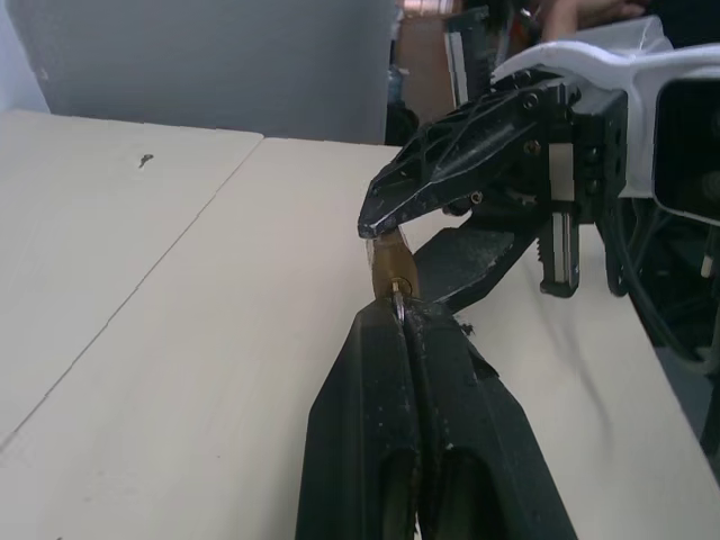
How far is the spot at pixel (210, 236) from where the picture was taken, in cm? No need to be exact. Looks like 40 cm.
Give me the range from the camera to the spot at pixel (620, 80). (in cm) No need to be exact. Its depth is about 14 cm.
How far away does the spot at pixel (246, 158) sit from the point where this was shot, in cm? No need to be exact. 53 cm, roughly.
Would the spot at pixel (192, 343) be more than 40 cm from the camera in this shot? No
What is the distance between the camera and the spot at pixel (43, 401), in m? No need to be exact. It's roughly 0.26 m from the lens.
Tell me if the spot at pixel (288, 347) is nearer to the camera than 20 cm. No
